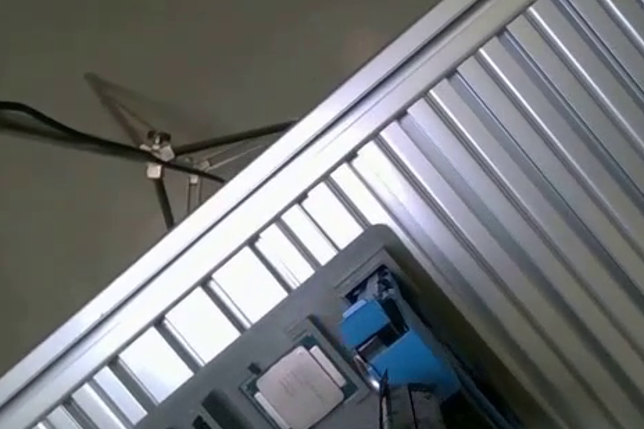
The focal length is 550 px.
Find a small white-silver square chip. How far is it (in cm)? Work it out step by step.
Position in the image: (294, 385)
Endpoints: (279, 359), (327, 415)
Size in the image = sqrt((327 - 279)**2 + (415 - 359)**2) = 74 px
Physical size ~ 4.5 cm
Depth = focal length * physical size / size in the image = 550 * 4.5 / 74 = 33.4 cm
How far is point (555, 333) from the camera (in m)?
0.349
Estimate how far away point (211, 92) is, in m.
1.114
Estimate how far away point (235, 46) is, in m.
1.114
